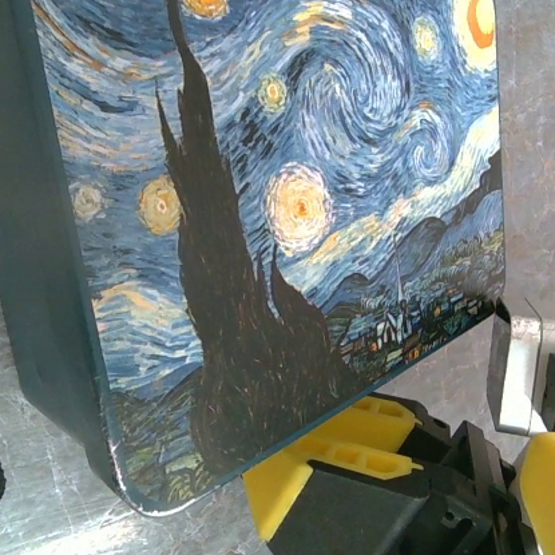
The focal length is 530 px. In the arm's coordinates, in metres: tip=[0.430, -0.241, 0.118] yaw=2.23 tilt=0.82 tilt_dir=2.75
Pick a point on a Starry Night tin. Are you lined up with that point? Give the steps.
Starry Night tin: pixel (300, 181)
Going straight down, the gripper lands at: (174, 416)
Offset right in the image: about 0.038 m
Offset up in the image: about 0.052 m
Image right, in the arm's axes = (cos(yaw), sin(yaw)) = (cos(2.23), sin(2.23)) = (-0.612, 0.790)
Image up, in the arm's axes = (-sin(yaw), cos(yaw)) = (-0.790, -0.612)
Move = offset right * image right + offset up * image up = 0.038 * (-0.612, 0.790) + 0.052 * (-0.790, -0.612) = (-0.064, -0.002) m
New position = tip + move = (0.430, -0.241) + (-0.064, -0.002) = (0.366, -0.243) m
Length of the move = sqrt((-0.064)^2 + (-0.002)^2) = 0.064 m
Lined up (within 0.02 m)? 0.064 >= 0.02, so no
